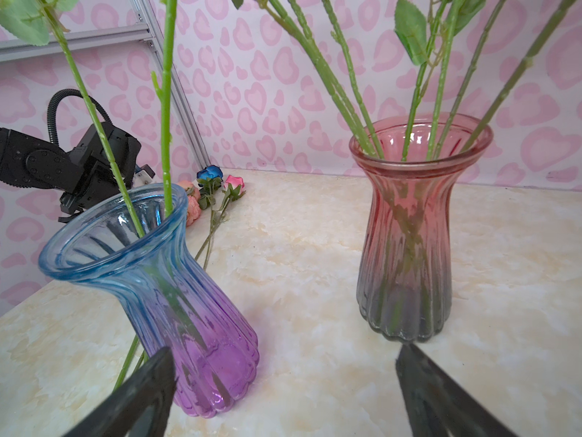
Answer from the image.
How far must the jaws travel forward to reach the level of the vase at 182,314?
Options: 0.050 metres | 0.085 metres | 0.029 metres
0.085 metres
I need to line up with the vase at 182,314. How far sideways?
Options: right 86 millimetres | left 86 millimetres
left 86 millimetres
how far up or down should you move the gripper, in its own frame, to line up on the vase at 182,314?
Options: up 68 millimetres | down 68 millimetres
down 68 millimetres
